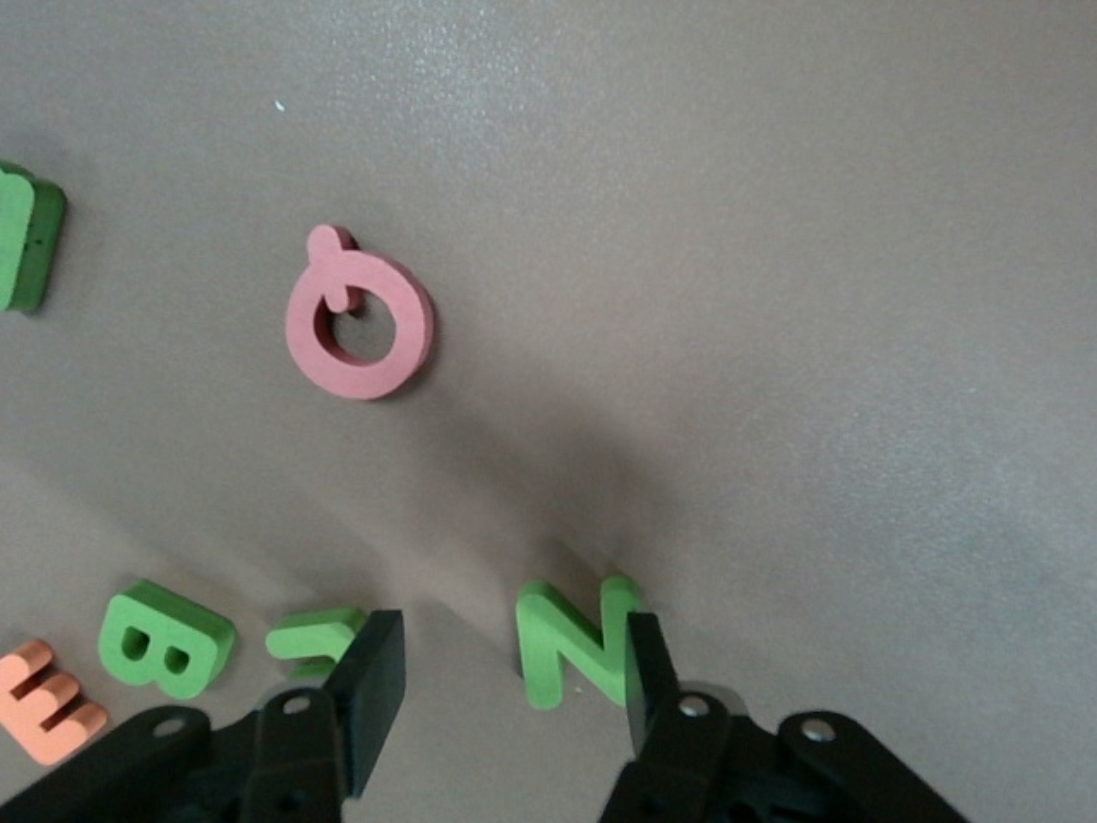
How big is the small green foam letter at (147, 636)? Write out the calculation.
Actual span ≈ 3.3 cm
Edge pixels: (105, 615), (218, 672)
Apparent span = √((218 - 105)² + (672 - 615)²) = 127 px
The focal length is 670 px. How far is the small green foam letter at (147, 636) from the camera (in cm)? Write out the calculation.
Depth = focal length · actual span / apparent span = 670 · 3.3 / 127 = 17.4 cm
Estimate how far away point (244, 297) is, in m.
0.156
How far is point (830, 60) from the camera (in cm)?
13.3
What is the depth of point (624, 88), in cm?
13.8
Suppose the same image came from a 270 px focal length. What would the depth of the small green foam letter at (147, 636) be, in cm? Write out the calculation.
Depth = focal length · actual span / apparent span = 270 · 3.3 / 127 = 7.0 cm
